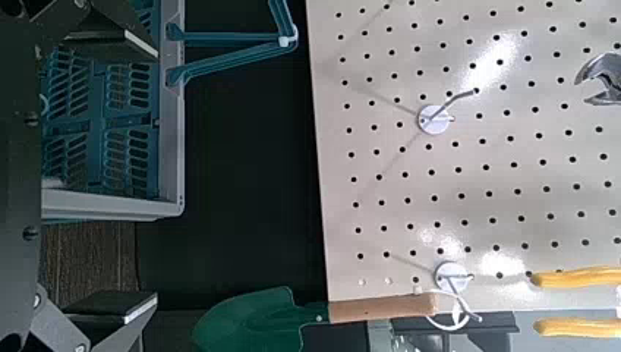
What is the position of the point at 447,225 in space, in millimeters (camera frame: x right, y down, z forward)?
(148, 51, 345)

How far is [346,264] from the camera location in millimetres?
358

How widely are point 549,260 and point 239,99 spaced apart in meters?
0.402

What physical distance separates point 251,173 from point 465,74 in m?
0.279

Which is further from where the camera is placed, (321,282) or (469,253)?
(321,282)

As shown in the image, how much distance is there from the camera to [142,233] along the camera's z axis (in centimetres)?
42.4

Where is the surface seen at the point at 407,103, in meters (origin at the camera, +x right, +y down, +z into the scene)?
(0.110, -0.086, 0.363)

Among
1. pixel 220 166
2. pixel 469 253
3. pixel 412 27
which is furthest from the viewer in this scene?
pixel 220 166

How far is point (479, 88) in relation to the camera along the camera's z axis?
35.2cm

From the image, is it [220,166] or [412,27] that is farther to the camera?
[220,166]

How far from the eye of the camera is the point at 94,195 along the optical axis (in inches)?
7.22

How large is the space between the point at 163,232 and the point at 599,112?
1.730ft

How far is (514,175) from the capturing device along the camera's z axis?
339 mm

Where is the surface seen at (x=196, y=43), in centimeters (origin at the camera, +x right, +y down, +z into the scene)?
(-10.7, -12.6, 29.4)

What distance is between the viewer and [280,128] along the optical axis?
40.5 centimetres

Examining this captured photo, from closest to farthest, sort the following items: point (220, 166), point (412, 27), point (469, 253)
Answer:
point (469, 253)
point (412, 27)
point (220, 166)

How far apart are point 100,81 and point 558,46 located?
0.478 metres

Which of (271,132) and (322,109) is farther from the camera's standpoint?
(271,132)

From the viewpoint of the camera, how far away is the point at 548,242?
1.077 feet

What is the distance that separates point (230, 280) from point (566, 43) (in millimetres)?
472

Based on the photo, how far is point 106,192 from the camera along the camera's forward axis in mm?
280

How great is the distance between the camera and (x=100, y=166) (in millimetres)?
285

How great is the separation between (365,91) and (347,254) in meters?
0.190
